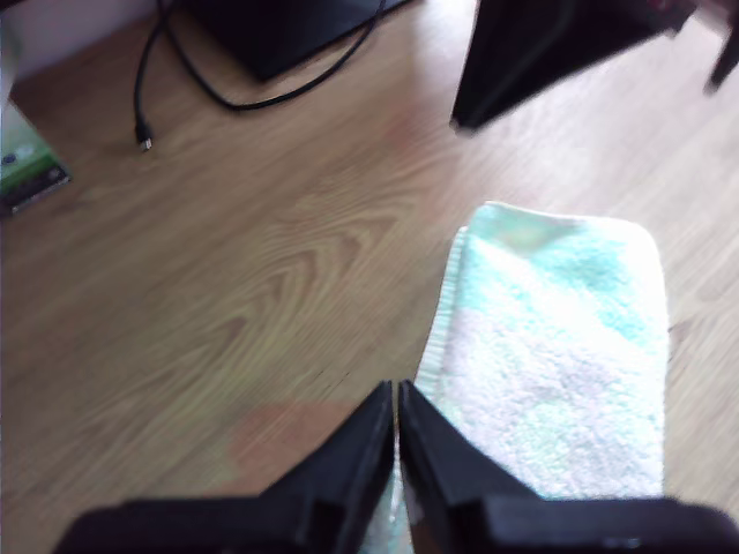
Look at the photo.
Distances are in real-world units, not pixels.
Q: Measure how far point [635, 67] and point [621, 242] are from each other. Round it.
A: Straight line: 0.18 m.
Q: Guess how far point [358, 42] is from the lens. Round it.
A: Maybe 0.44 m.
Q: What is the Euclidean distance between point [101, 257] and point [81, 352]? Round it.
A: Close to 0.07 m.
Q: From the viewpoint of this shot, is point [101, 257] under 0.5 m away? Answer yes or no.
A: Yes
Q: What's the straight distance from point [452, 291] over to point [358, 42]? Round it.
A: They're about 0.25 m apart.
